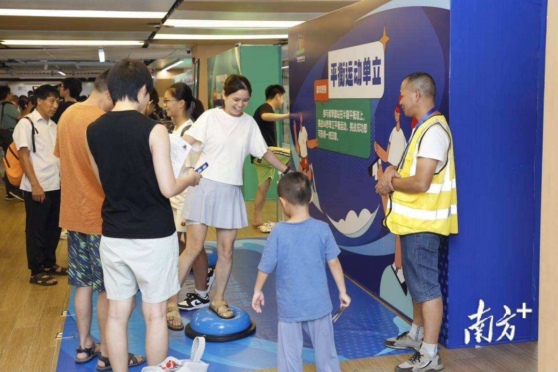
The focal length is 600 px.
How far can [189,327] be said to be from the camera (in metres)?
3.69

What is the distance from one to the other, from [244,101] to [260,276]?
1327mm

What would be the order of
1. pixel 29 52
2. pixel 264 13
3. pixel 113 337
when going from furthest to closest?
pixel 29 52 > pixel 264 13 > pixel 113 337

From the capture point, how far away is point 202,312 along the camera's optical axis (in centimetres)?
371

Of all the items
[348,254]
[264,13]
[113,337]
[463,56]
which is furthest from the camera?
[264,13]

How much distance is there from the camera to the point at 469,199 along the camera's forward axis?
3318 millimetres

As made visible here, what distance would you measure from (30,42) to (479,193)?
8839 mm

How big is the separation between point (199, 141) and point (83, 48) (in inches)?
363

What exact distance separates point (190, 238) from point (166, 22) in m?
5.06

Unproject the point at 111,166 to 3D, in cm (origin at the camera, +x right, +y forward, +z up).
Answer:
(-69, 250, 8)

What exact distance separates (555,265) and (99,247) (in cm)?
203

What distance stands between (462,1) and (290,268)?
66.9 inches

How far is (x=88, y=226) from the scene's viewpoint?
9.80ft

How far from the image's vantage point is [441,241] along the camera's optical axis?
11.1 ft

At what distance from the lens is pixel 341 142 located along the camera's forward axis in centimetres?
474

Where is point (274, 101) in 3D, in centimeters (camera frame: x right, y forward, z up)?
(-5, 693, 97)

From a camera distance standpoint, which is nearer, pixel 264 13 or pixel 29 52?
pixel 264 13

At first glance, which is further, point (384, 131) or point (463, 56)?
point (384, 131)

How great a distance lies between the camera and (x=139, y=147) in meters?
2.44

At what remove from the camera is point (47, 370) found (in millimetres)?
3229

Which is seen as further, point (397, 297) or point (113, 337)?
point (397, 297)

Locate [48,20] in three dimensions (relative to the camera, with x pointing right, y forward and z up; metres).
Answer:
(-2.83, 7.41, 2.03)

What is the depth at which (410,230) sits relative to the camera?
310cm
